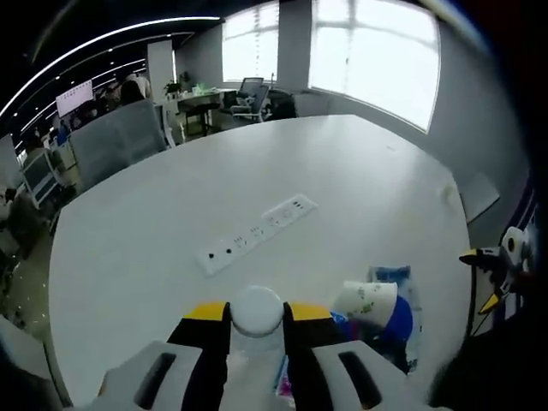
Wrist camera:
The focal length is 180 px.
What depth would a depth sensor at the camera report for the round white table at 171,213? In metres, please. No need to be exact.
0.42

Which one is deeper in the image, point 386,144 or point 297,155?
point 386,144

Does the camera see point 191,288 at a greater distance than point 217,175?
No.

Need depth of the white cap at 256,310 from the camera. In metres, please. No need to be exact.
0.09

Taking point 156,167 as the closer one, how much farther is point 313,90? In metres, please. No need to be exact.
1.33

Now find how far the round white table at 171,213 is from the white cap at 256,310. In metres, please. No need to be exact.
0.41

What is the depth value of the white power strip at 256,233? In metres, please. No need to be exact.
0.37

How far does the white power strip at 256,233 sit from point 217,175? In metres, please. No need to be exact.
0.25

